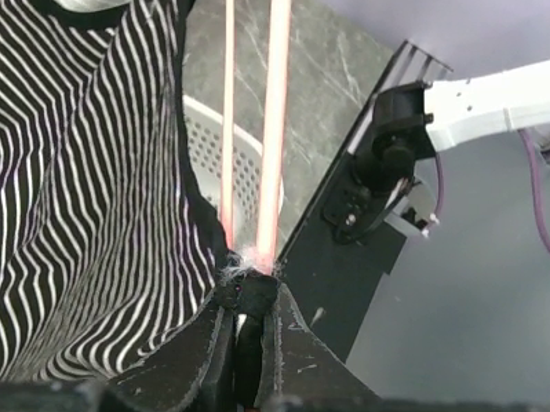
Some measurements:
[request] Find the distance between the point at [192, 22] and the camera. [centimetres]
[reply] It's 75.1 cm away.
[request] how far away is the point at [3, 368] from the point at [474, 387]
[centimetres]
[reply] Close to 52.4 cm.
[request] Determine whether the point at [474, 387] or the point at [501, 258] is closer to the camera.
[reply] Going with the point at [474, 387].
